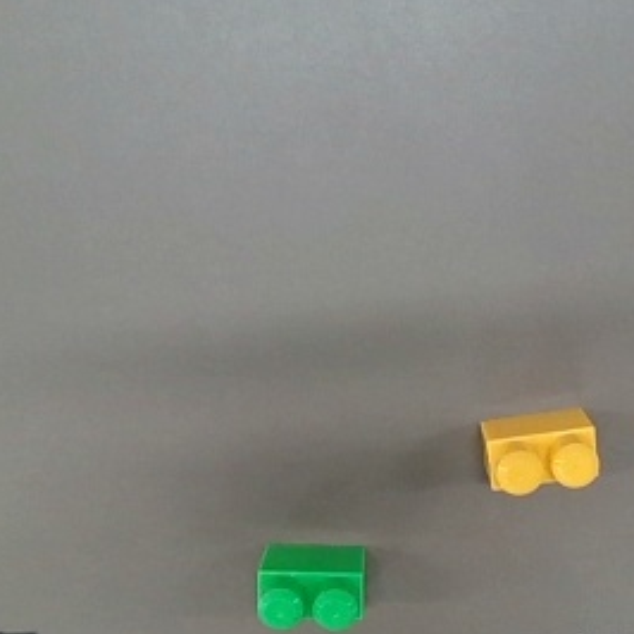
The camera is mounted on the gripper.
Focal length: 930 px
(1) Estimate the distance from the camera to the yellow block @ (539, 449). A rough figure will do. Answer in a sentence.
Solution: The z-distance from the camera to the yellow block @ (539, 449) is 52 cm.
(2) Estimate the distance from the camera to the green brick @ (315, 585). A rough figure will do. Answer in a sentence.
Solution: The z-distance from the camera to the green brick @ (315, 585) is 54 cm.
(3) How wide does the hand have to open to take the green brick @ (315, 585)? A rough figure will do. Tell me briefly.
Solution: Width-wise, the green brick @ (315, 585) comes in at 4 cm.
